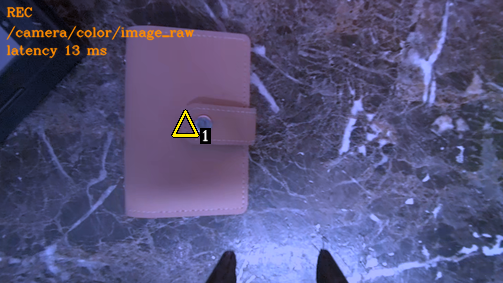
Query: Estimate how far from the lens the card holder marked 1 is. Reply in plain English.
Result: In this image, the depth of the card holder marked 1 is roughly 0.135 metres.
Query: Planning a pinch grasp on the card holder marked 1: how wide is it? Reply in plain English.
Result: Width-wise, the card holder marked 1 comes in at 0.077 metres.
